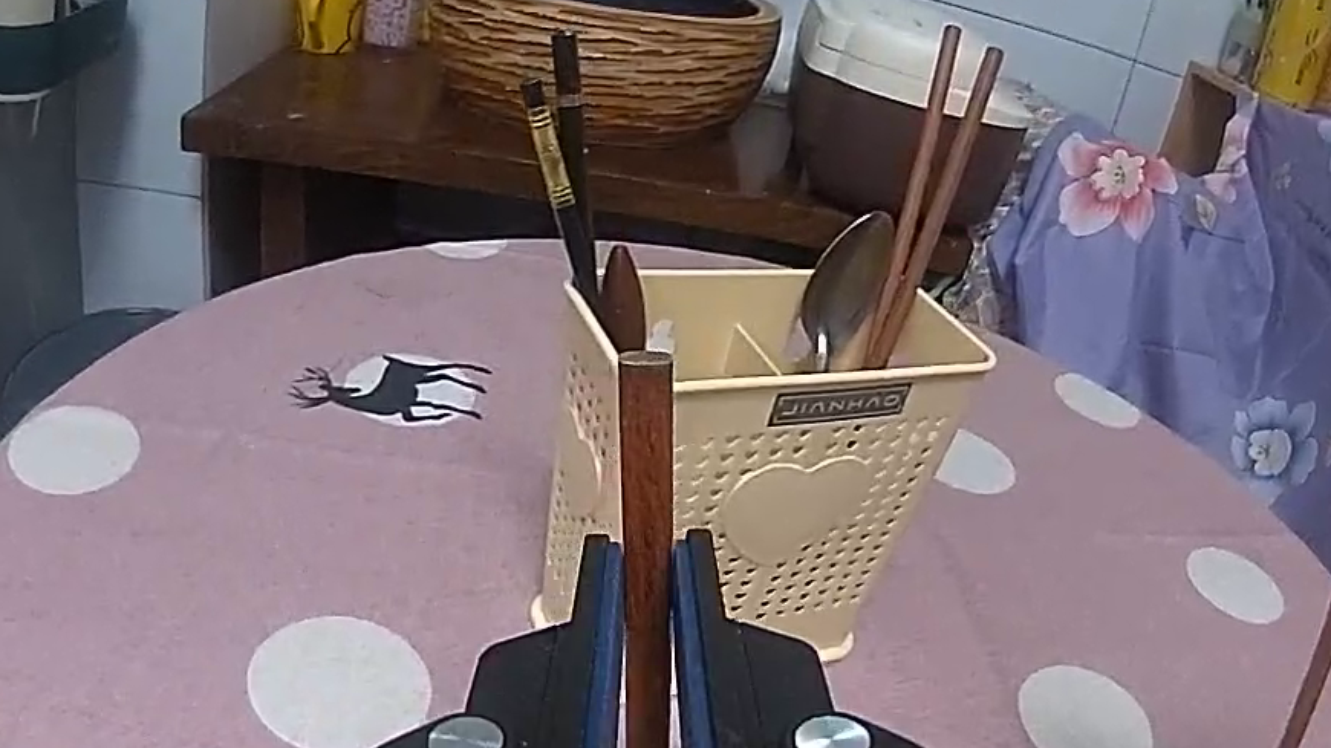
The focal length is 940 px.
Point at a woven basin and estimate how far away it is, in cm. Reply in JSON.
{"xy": [609, 46], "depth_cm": 84.0}
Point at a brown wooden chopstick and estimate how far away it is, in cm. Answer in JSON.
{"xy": [643, 474], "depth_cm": 10.8}
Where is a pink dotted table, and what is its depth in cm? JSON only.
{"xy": [158, 612], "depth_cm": 33.1}
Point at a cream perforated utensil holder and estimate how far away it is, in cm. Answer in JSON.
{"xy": [800, 505], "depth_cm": 31.6}
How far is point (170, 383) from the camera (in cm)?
46.2
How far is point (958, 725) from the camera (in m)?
0.358
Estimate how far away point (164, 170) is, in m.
0.920
